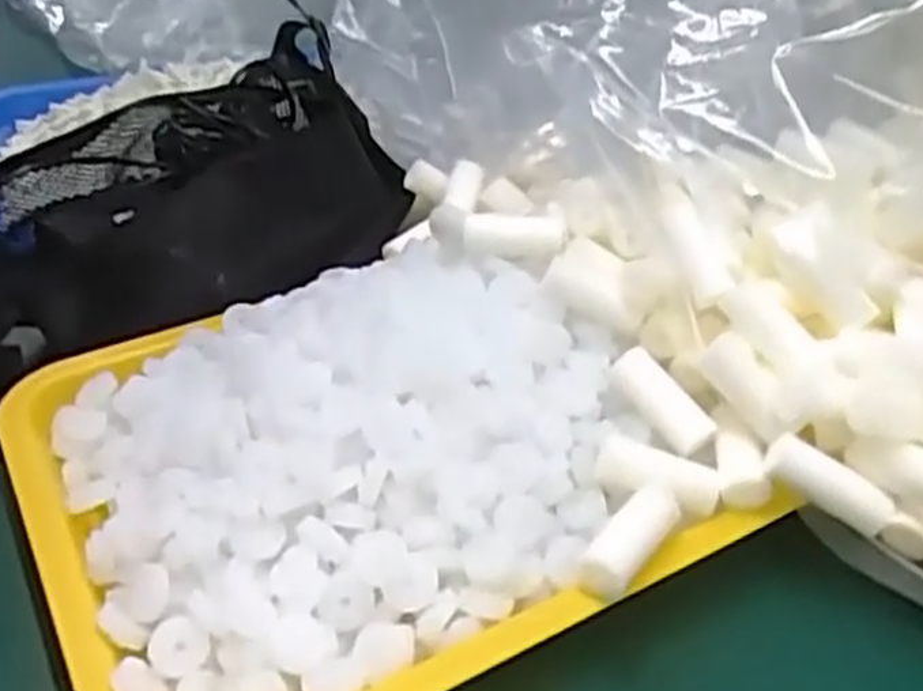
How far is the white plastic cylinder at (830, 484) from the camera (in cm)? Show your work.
Endpoints: (769, 447), (888, 521)
True span ≈ 5.7 cm
Span in the image = √((888 - 769)² + (521 - 447)²) = 140 px
Focal length ≈ 1010 px
Depth = focal length × true span / span in the image = 1010 × 5.7 / 140 = 41.1 cm
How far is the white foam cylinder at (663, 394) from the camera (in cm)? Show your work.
Endpoints: (620, 356), (702, 444)
True span ≈ 5.3 cm
Span in the image = √((702 - 620)² + (444 - 356)²) = 120 px
Depth = focal length × true span / span in the image = 1010 × 5.3 / 120 = 44.6 cm
